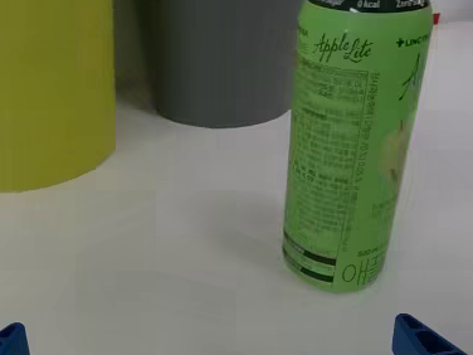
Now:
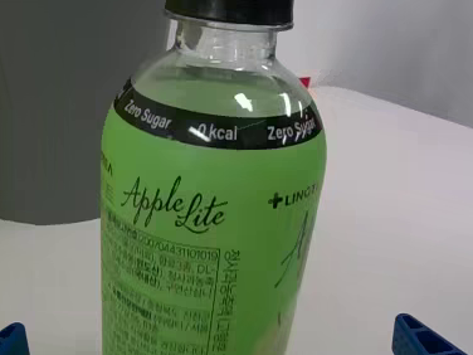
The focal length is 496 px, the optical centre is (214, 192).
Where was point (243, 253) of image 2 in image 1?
[381, 74]
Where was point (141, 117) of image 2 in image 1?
[325, 1]
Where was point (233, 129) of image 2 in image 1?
[377, 1]
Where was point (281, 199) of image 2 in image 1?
[403, 42]
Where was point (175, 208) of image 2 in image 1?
[344, 48]
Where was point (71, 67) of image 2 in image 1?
[243, 2]
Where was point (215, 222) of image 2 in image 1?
[366, 54]
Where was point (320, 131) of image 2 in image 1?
[428, 5]
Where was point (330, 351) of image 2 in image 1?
[443, 207]
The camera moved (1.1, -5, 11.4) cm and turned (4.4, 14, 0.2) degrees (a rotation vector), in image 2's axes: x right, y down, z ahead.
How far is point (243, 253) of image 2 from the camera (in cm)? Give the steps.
In image 1: (381, 74)
Lens distortion: small
With the camera's turn undone = (381, 74) rotated by (-4.4, -14, -0.2) degrees = (252, 118)
Disparity in y = 118 − 253 = -135 px
Pixels from centre = 118 − 192 = -74 px
Depth = (focal length × move down − pixels from centre × move ahead) / disparity = (496 × (-5) − (-74) × 11.4) / (-135) = (-2480 − (-843.6)) / (-135) = -1636.4 / (-135) = 12.1 cm
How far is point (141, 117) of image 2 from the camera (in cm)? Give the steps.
In image 1: (325, 1)
Lens distortion: small
With the camera's turn undone = (325, 1) rotated by (-4.4, -14, -0.2) degrees = (200, 47)
Disparity in y = 47 − 117 = -70 px
Pixels from centre = 47 − 192 = -145 px
Depth = (focal length × move down − pixels from centre × move ahead) / disparity = (496 × (-5) − (-145) × 11.4) / (-70) = (-2480 − (-1653)) / (-70) = -827 / (-70) = 11.8 cm
